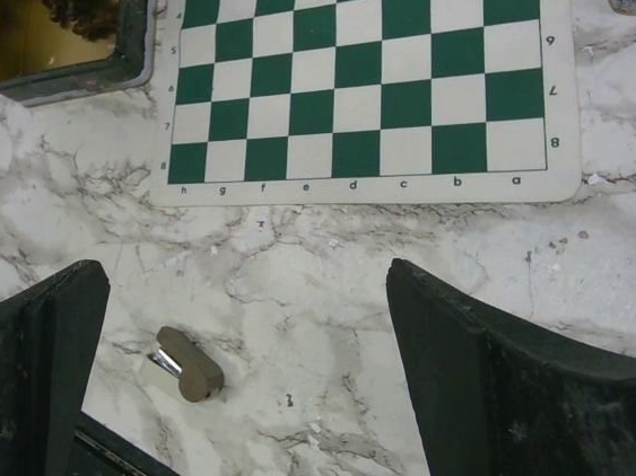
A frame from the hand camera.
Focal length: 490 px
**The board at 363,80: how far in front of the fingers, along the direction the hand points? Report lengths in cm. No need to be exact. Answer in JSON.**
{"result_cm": 24}

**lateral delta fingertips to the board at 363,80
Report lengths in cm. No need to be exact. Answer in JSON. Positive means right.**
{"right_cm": 9}

